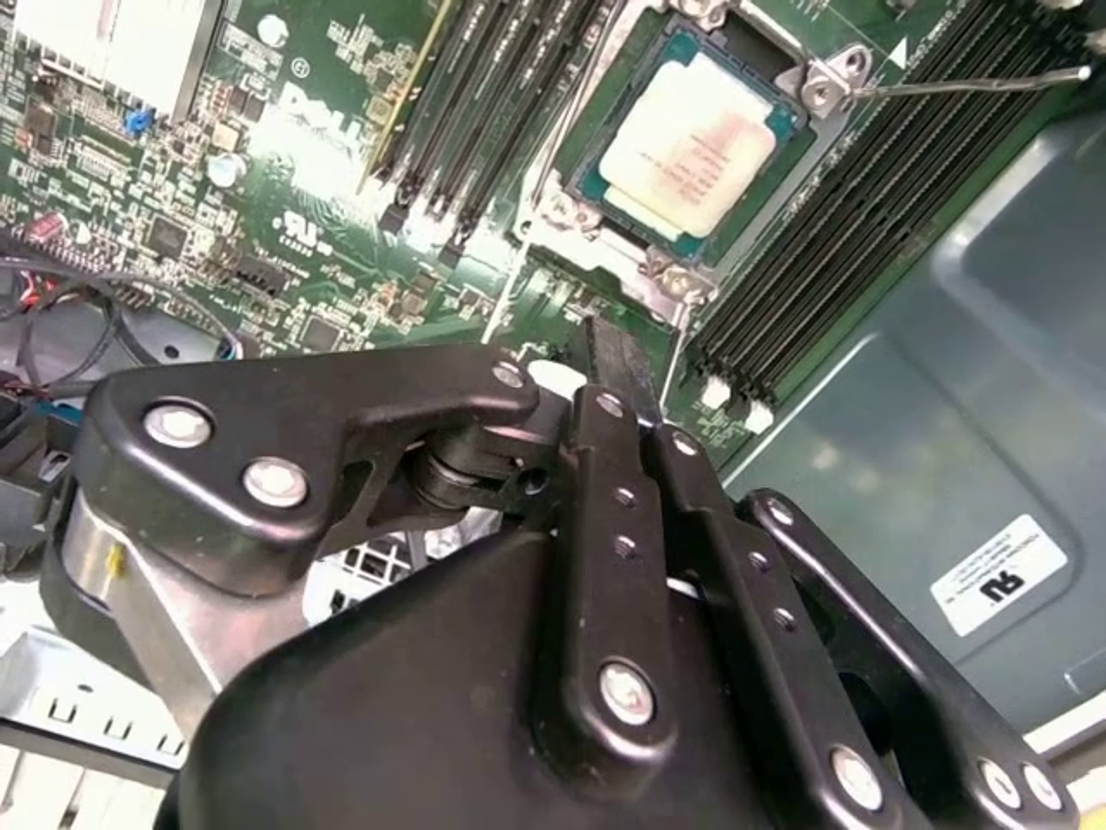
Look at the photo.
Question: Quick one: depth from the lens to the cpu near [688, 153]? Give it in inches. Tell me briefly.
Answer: Looks like 8.1 in.

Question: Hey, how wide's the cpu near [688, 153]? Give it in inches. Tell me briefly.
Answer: Around 1.7 in across.

